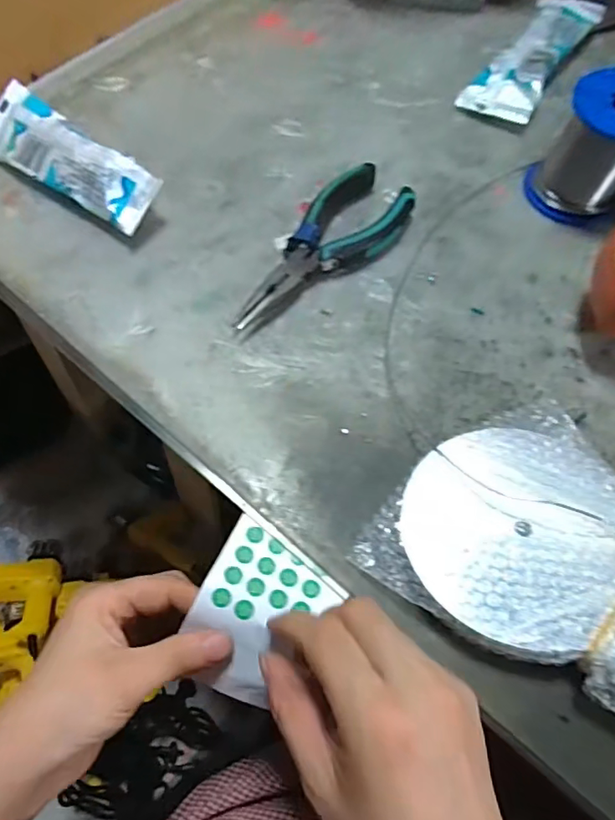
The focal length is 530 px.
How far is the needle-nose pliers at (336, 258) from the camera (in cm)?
34.5
